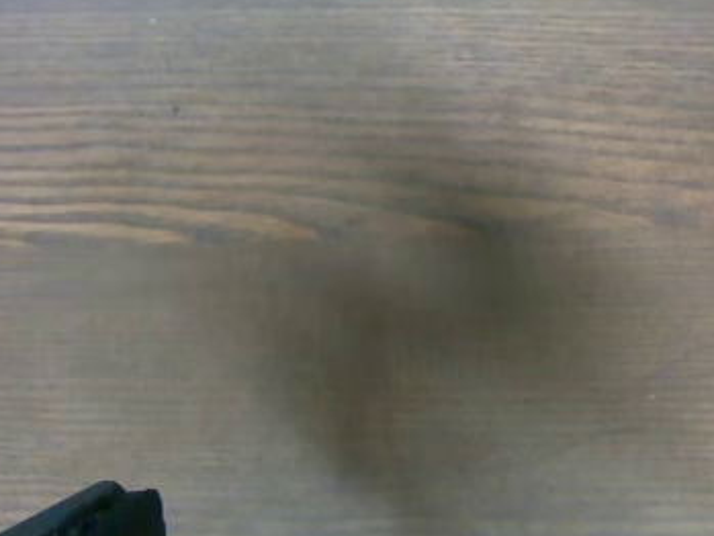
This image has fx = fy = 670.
**Taking 46 cm as the threshold, is point (197, 301) beyond it from the camera?**
no

**Along the viewing direction, how far away is point (13, 148)? Give it in centimeters.**
36.6

**Point (172, 318) from point (293, 181), distance? Give it in centimeters.**
8.6

**quick q: point (293, 181) farther from cam than point (442, 502)?**
yes

**Quick one: depth of point (481, 275)? Give it in centimeters.**
30.5

**So how far is point (481, 275) from point (13, 148)? Give it in centimeters.**
24.5

**Tell me the distance from the viewpoint to point (244, 138). Give it in centimeters.**
35.2

